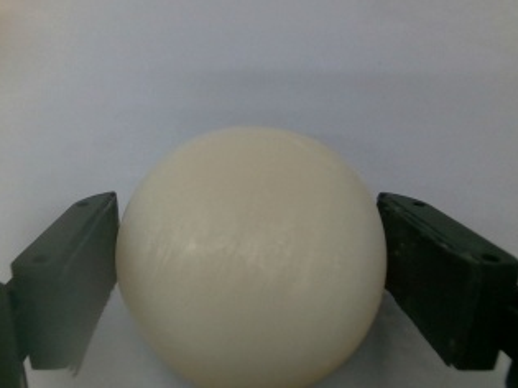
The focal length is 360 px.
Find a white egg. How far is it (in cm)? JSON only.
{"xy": [250, 252], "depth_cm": 7.1}
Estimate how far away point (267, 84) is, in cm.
15.2
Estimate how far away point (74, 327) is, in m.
0.07
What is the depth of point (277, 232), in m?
0.07
